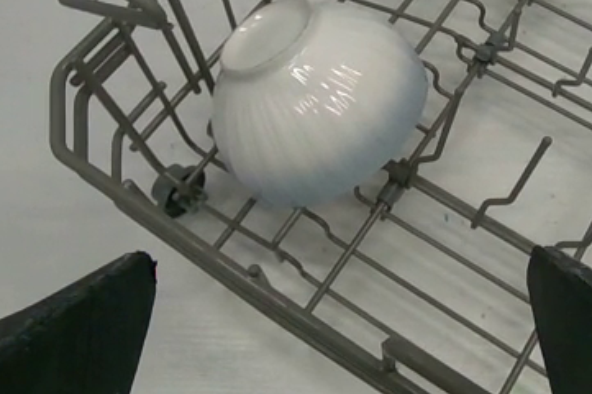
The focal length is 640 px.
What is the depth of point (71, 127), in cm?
26.9
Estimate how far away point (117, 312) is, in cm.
12.6
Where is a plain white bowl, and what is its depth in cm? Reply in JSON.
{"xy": [322, 86], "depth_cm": 29.9}
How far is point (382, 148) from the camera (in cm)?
31.0
